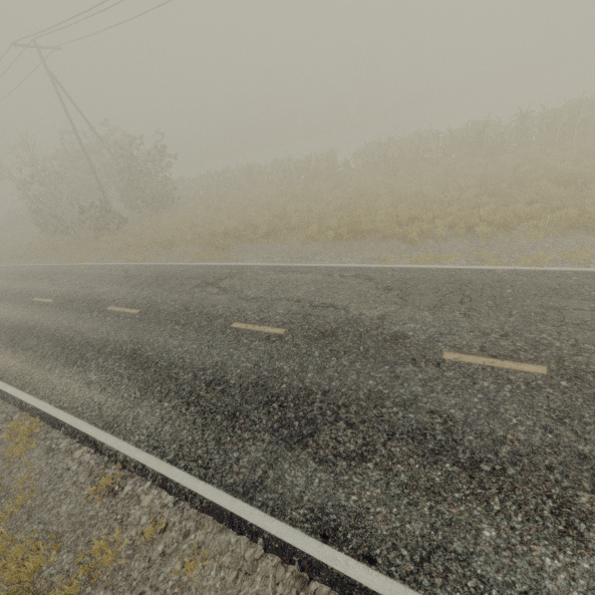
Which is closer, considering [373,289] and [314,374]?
[314,374]

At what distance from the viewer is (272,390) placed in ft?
20.2

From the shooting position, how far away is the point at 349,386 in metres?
5.80

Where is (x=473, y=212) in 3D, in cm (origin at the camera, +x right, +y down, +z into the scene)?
(609, -297, 1127)

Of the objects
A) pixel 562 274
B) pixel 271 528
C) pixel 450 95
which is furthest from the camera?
pixel 450 95

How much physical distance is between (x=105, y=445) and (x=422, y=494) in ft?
18.6

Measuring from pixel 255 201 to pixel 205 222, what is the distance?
3.63 metres

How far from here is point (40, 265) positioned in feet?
65.7

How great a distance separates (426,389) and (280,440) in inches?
101

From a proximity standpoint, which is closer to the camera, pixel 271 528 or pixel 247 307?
pixel 271 528

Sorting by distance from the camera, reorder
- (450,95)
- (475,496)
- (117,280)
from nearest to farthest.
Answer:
(475,496) < (117,280) < (450,95)

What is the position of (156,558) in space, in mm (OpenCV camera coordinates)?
(-1949, 3584, 4359)

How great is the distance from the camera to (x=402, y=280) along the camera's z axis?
854 centimetres

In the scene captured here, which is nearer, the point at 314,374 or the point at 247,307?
the point at 314,374

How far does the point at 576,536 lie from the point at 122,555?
222 inches

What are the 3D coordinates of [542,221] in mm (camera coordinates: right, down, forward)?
(7014, -2192, 9333)

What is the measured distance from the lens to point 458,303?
23.4 feet

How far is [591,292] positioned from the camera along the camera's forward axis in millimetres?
6511

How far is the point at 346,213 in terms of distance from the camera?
14.4 m

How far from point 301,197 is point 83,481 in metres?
16.5

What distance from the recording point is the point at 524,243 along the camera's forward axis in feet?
30.0
